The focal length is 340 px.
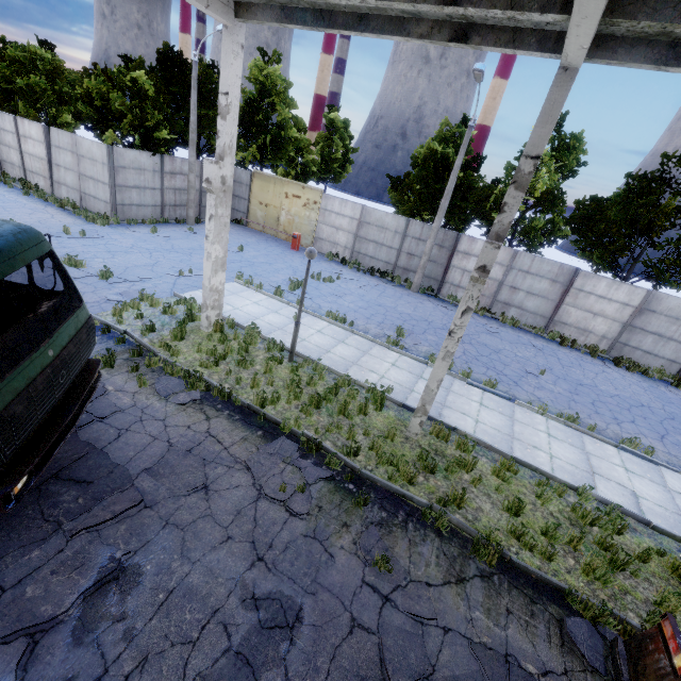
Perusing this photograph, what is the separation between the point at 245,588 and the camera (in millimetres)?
4785

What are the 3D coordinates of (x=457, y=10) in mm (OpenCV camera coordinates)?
(1695, -4806, 4953)

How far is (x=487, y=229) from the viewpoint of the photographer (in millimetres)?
20844

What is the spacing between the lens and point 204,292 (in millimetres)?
10164

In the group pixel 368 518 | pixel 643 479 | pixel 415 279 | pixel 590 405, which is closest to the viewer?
pixel 368 518

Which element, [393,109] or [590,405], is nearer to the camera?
[590,405]

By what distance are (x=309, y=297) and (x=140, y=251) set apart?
8054 millimetres

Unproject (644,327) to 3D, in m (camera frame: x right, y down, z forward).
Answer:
(14.75, -0.65, 16.53)

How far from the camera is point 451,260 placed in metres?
19.5

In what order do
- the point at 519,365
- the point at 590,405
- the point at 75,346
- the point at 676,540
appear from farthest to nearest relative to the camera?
the point at 519,365 → the point at 590,405 → the point at 676,540 → the point at 75,346

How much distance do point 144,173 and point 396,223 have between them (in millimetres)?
14573

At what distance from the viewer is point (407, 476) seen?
713 cm

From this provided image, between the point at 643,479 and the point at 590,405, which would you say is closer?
the point at 643,479

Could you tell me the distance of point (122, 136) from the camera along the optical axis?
21.7m

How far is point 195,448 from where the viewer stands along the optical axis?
22.0 feet

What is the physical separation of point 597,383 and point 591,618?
1136cm

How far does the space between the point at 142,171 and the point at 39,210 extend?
212 inches

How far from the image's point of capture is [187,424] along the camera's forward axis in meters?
7.20

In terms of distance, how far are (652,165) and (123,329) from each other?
93.3m

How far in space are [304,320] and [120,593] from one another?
9666 mm

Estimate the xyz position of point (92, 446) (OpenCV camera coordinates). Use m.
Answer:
(-4.50, 1.92, 6.17)

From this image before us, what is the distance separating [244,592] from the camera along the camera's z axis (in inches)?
187

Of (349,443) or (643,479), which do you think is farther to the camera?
(643,479)
